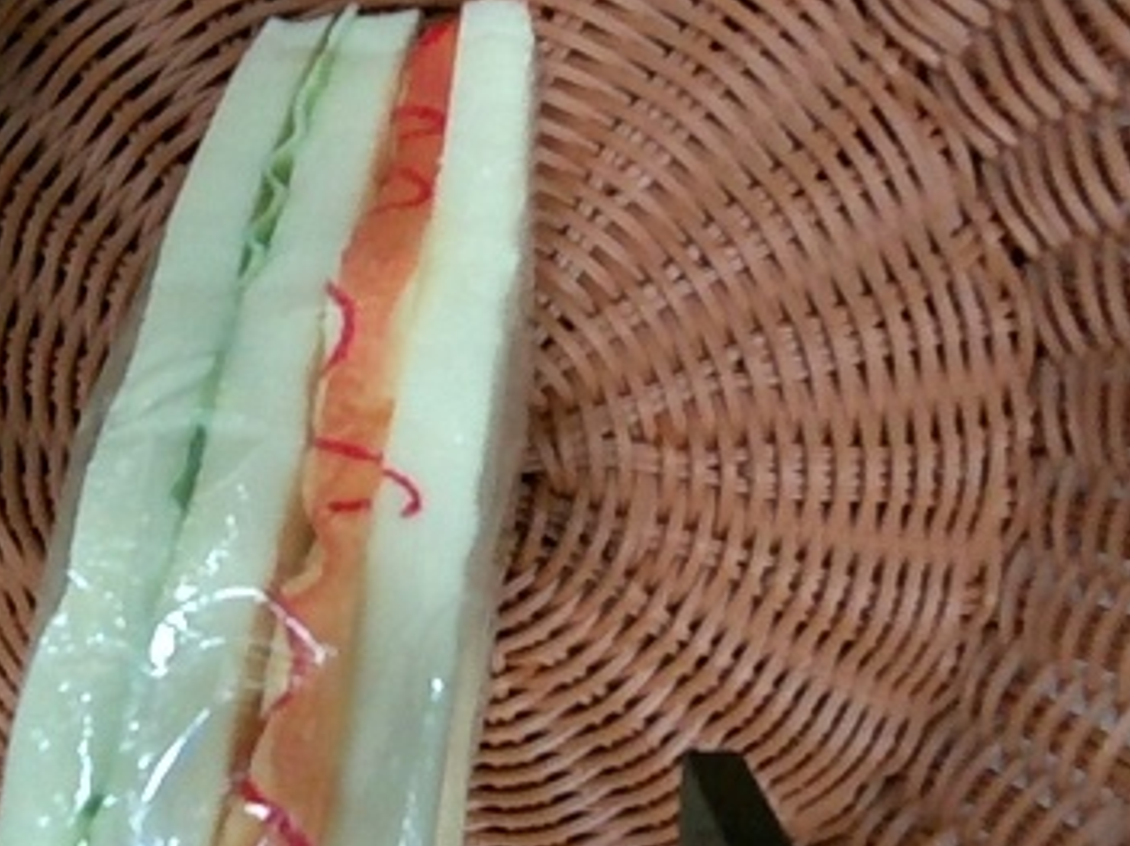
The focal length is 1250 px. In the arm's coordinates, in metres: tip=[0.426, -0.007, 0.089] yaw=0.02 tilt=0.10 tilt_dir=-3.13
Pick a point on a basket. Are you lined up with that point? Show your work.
Basket: pixel (986, 381)
Where the gripper would land: (385, 760)
Gap right in the picture ≈ 0.096 m
Gap up in the picture ≈ 0.037 m
Picture right, in the arm's axes = (cos(yaw), sin(yaw)) = (cos(0.02), sin(0.02)) = (1.000, 0.020)
Picture up, in the arm's axes = (-sin(yaw), cos(yaw)) = (-0.020, 1.000)
Move = gap right * picture right + gap up * picture up = 0.096 * (1.000, 0.020) + 0.037 * (-0.020, 1.000) = (0.095, 0.039) m
Target = tip + move = (0.426, -0.007) + (0.095, 0.039) = (0.521, 0.032) m
Distance to move = sqrt(0.095^2 + 0.039^2) = 0.103 m
Lined up (within 0.02 m)? 0.103 >= 0.02, so no
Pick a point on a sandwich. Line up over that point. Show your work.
Sandwich: pixel (281, 574)
Where the gripper would land: (385, 760)
Gap right in the picture ≈ -0.009 m
Gap up in the picture ≈ 0.029 m
Picture right, in the arm's axes = (cos(yaw), sin(yaw)) = (cos(0.02), sin(0.02)) = (1.000, 0.020)
Picture up, in the arm's axes = (-sin(yaw), cos(yaw)) = (-0.020, 1.000)
Move = gap right * picture right + gap up * picture up = -0.009 * (1.000, 0.020) + 0.029 * (-0.020, 1.000) = (-0.010, 0.029) m
Target = tip + move = (0.426, -0.007) + (-0.010, 0.029) = (0.416, 0.022) m
Distance to move = sqrt((-0.010)^2 + 0.029^2) = 0.031 m
Lined up already (within 0.02 m)? 0.031 >= 0.02, so no
